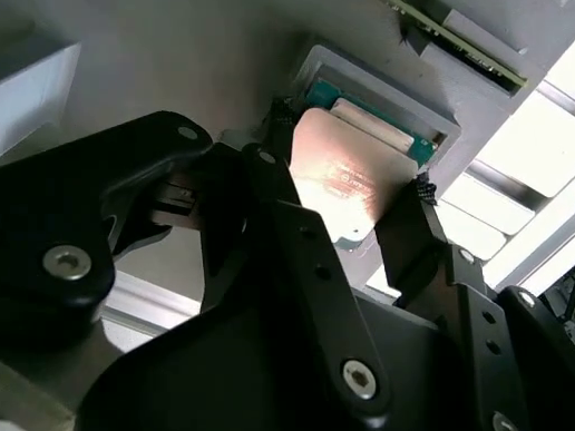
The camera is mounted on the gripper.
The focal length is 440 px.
Q1. The point at (155, 266) is how far from the camera?
a) 0.111 metres
b) 0.378 metres
c) 0.205 metres
d) 0.060 metres
A1. c

Q2. Which would the camera see as farther away: the point at (6, 183) or the point at (32, 18)?
a) the point at (6, 183)
b) the point at (32, 18)
A2. b

Q3. Is the distance from the camera to the point at (357, 283) smaller than the distance from the camera to the point at (434, 152)?
a) Yes
b) No
A3. b

Q4. Estimate the extra distance from the camera to the point at (415, 18) compared with the point at (364, 338).
a) 0.011 metres
b) 0.024 metres
c) 0.049 metres
A4. c

